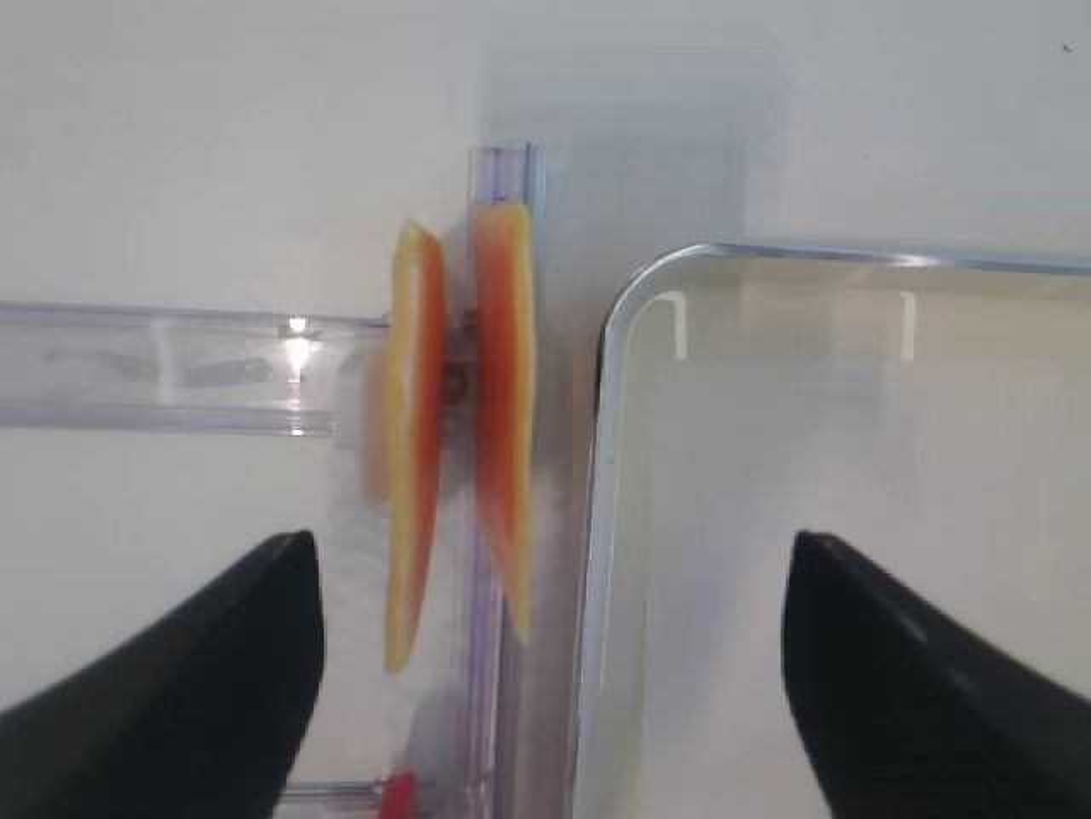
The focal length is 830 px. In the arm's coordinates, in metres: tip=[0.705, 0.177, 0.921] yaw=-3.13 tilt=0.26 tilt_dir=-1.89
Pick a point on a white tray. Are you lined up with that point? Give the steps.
White tray: at (614, 342)
Spot straight below the gripper: (531, 482)
Offset right in the picture ≈ 0.031 m
Offset up in the picture ≈ 0.020 m
Picture right, in the arm's axes = (cos(yaw), sin(yaw)) = (cos(-3.13), sin(-3.13)) = (-1.000, -0.012)
Picture up, in the arm's axes = (-sin(yaw), cos(yaw)) = (0.012, -1.000)
Move = offset right · picture right + offset up · picture up = 0.031 · (-1.000, -0.012) + 0.020 · (0.012, -1.000) = (-0.031, -0.020) m
Goal = tip + move = (0.705, 0.177) + (-0.031, -0.020) = (0.674, 0.157) m
Distance to move = √((-0.031)² + (-0.020)²) = 0.037 m
Lined up (within 0.02 m)? 0.037 ≥ 0.02, so no
